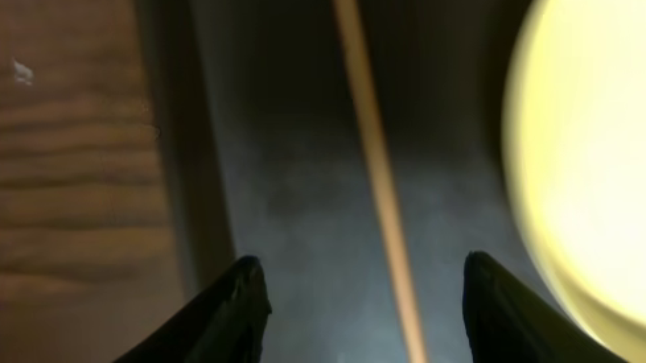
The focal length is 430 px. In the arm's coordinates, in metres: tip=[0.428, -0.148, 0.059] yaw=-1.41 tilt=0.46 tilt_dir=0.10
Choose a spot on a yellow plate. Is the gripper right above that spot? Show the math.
Yellow plate: at (638, 137)
Going straight down, the gripper lands at: (346, 220)
Gap right in the image ≈ 0.107 m
Gap up in the image ≈ 0.031 m
Image right, in the arm's axes = (cos(yaw), sin(yaw)) = (cos(-1.41), sin(-1.41)) = (0.160, -0.987)
Image up, in the arm's axes = (-sin(yaw), cos(yaw)) = (0.987, 0.160)
Move = gap right * image right + gap up * image up = 0.107 * (0.160, -0.987) + 0.031 * (0.987, 0.160) = (0.048, -0.101) m
New position = tip + move = (0.428, -0.148) + (0.048, -0.101) = (0.476, -0.249) m
Distance to move = sqrt(0.048^2 + (-0.101)^2) = 0.112 m
Lined up (within 0.02 m)? 0.112 >= 0.02, so no
